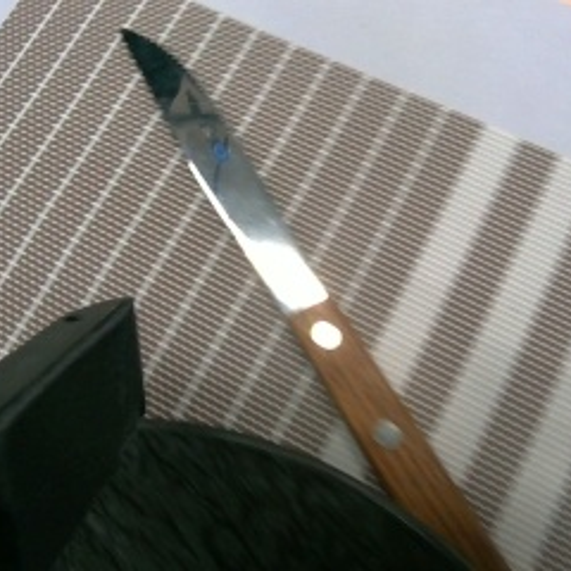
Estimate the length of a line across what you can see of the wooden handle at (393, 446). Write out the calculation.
True size ≈ 1.4 cm
Endpoints: (372, 460), (420, 429)
Apparent size = √((420 - 372)² + (460 - 429)²) = 57 px
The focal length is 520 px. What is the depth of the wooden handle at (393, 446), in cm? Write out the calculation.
Depth = focal length · true size / apparent size = 520 · 1.4 / 57 = 12.8 cm
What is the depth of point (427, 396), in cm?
13.0
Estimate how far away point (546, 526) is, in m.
0.12
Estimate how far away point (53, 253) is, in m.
0.14
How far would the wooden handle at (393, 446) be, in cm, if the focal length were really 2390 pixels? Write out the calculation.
Depth = focal length · true size / apparent size = 2390 · 1.4 / 57 = 58.7 cm
